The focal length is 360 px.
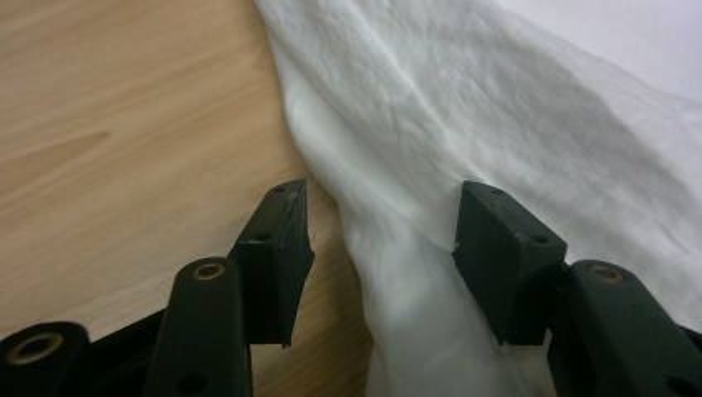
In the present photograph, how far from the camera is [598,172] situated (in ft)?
0.369

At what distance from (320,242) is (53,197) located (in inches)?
3.82

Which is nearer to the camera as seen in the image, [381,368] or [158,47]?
[381,368]

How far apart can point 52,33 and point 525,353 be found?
0.726ft

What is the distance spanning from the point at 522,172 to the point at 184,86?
134mm

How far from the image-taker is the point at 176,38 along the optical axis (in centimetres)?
16.0

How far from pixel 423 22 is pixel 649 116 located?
0.296ft

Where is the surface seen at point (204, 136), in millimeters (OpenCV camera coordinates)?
(-56, -24, 138)

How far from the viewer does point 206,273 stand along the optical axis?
0.071m

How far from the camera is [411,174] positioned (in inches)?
4.39

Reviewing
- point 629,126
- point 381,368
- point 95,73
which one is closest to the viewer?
point 381,368

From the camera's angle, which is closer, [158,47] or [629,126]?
[629,126]

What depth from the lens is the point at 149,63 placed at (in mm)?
153

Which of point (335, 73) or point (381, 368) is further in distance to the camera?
point (335, 73)

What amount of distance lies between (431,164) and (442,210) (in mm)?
14

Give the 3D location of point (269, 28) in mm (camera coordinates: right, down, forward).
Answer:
(-36, -75, 157)

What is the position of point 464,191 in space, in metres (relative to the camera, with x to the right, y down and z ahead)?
(0.031, -0.002, 0.099)

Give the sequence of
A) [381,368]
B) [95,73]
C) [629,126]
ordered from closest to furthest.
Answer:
[381,368] → [629,126] → [95,73]

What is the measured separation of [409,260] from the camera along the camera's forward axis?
99mm

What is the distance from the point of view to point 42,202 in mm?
124

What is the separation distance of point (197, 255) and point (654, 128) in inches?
6.20

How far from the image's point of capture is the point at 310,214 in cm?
11.6

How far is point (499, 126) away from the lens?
124 mm
